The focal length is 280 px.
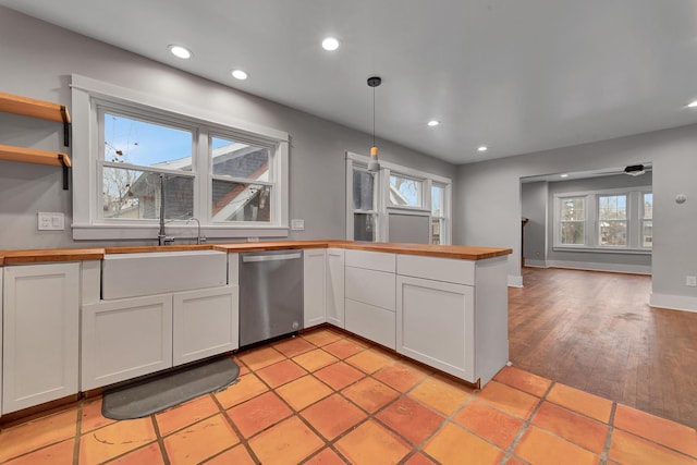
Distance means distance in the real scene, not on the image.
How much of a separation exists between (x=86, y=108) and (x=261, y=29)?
1.40 metres

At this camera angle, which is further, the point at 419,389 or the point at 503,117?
the point at 503,117

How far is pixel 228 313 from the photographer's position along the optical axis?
217cm

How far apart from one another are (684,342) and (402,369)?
109 inches

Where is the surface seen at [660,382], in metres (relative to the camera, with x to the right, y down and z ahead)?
(2.12, 1.02, 1.90)

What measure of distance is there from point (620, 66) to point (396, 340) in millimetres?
2983

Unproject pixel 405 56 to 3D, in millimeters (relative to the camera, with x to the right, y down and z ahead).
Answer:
(465, -1434, 2271)

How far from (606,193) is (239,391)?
926 centimetres

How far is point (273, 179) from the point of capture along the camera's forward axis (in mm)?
3178

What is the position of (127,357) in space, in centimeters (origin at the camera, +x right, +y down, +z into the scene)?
(-138, 79, 175)

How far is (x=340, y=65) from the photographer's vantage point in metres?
2.41

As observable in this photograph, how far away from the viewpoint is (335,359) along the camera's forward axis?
2.19 meters

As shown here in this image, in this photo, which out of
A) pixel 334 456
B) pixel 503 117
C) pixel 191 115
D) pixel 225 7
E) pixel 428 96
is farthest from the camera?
pixel 503 117

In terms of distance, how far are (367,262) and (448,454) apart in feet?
4.59

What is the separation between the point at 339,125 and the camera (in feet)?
12.2

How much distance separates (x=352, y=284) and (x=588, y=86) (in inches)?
118

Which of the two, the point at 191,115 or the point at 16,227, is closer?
the point at 16,227

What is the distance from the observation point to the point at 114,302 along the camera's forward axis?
1.70 metres

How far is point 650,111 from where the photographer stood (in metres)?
3.26

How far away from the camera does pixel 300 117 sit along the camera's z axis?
331 cm

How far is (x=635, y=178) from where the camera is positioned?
22.1 ft

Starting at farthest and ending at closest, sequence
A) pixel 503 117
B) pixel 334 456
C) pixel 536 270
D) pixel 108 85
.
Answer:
1. pixel 536 270
2. pixel 503 117
3. pixel 108 85
4. pixel 334 456
